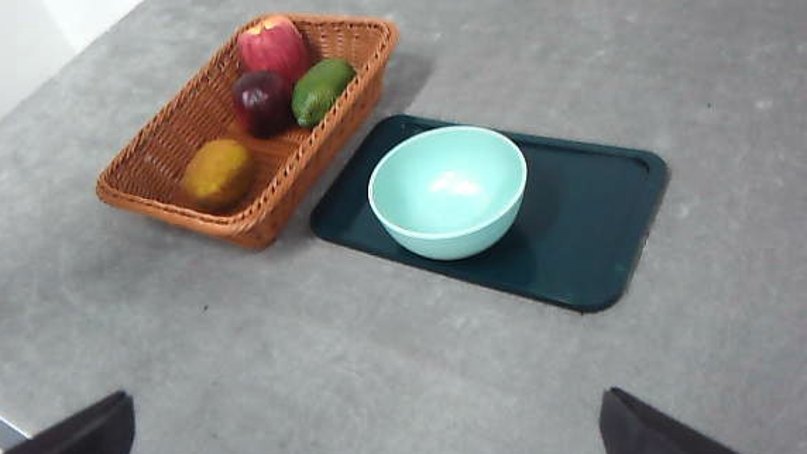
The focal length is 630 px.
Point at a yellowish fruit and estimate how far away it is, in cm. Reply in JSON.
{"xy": [219, 172], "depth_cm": 55.0}
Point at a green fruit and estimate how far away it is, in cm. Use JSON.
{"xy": [320, 90], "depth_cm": 59.6}
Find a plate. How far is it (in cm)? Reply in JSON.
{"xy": [580, 217], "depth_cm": 49.7}
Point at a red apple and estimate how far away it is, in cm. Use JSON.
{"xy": [272, 47], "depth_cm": 63.9}
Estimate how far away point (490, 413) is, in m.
0.42
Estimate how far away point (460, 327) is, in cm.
46.4
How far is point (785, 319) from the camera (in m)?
0.41
